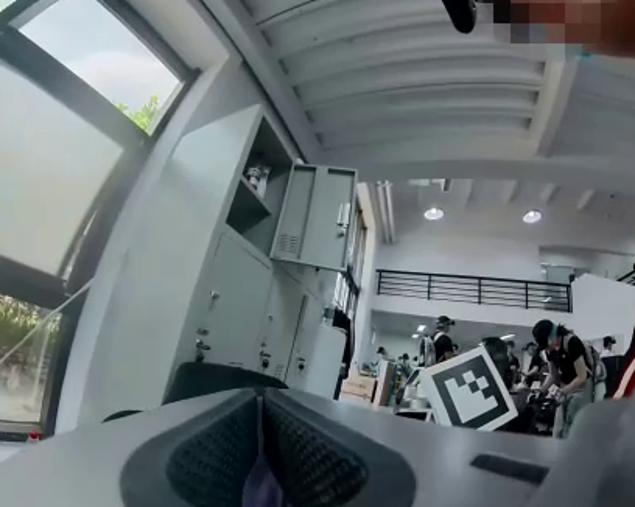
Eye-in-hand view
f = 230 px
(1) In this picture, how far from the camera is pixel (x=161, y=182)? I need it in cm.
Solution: Roughly 76.0 cm from the viewpoint.
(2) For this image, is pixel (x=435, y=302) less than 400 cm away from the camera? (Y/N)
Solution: N
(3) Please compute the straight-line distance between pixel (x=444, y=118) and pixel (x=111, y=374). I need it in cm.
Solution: Close to 260.4 cm.
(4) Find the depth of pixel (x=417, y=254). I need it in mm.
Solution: Looks like 6134 mm.
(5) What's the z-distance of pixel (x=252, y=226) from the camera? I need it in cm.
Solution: 90.6 cm from the camera.
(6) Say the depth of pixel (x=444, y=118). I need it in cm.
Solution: 182.4 cm from the camera.
